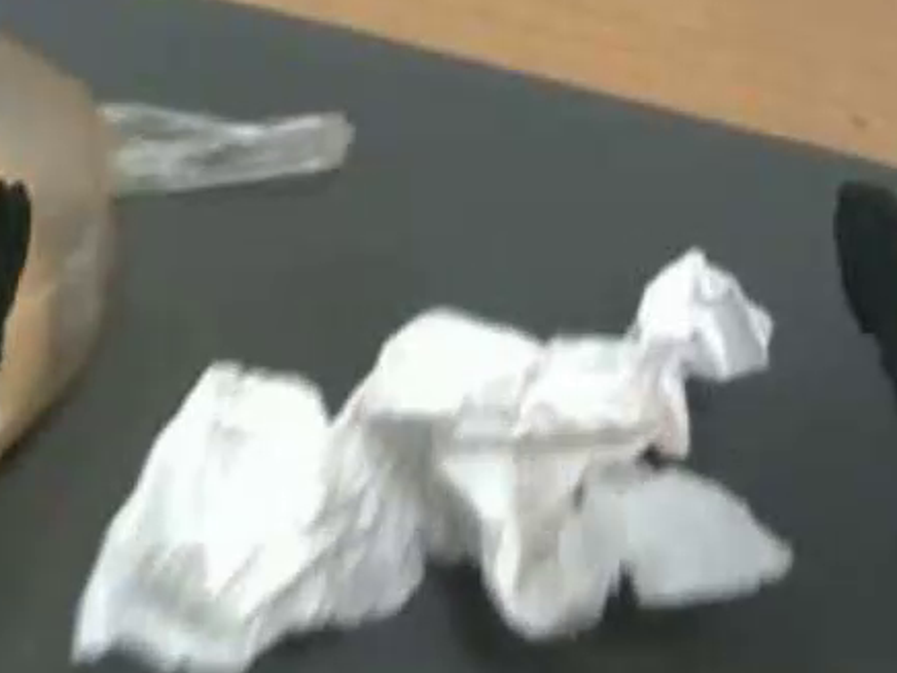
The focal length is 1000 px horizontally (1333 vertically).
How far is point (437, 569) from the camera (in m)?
0.20
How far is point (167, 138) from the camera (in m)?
0.28
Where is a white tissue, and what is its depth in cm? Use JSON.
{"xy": [490, 447], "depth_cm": 18.3}
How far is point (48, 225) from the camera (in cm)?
21.7
